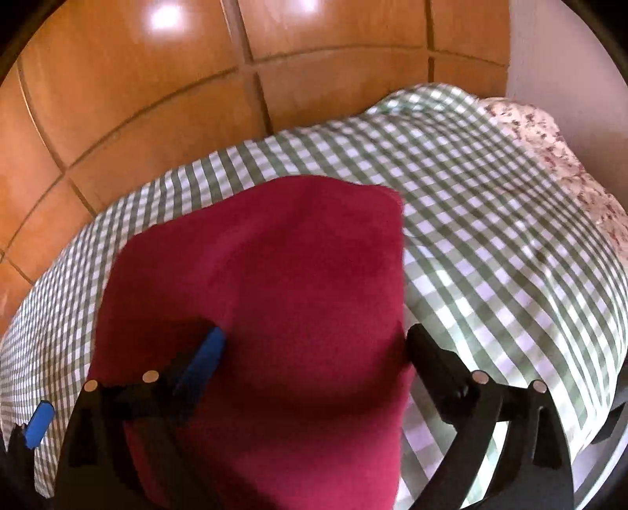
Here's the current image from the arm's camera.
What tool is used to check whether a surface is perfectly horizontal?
A spirit level
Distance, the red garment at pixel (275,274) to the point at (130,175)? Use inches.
around 16.7 inches
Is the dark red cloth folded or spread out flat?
It looks folded into a compact bundle.
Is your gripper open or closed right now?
The gripper is open.
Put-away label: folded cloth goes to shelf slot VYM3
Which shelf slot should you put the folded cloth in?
Slot VYM3
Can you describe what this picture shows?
A dark red folded cloth lies on a green and white checked fabric beside a shiny orange-brown panelled surface, with black gripper fingers reaching in from the bottom.
